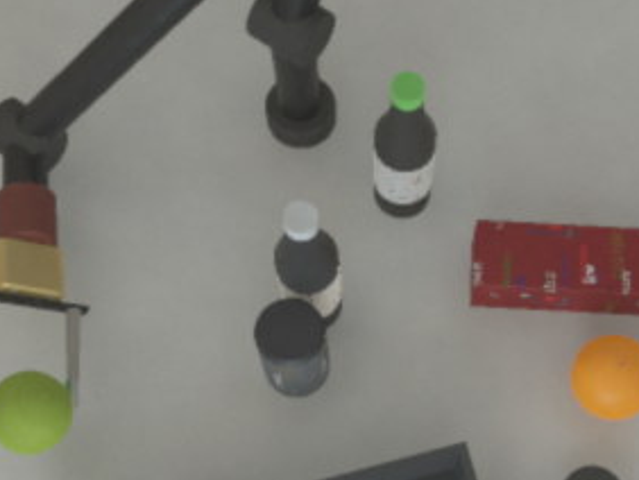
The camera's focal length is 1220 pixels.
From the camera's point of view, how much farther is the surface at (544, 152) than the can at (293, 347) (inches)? 7.7
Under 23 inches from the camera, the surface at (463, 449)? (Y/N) N
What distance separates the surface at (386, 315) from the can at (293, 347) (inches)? 6.5
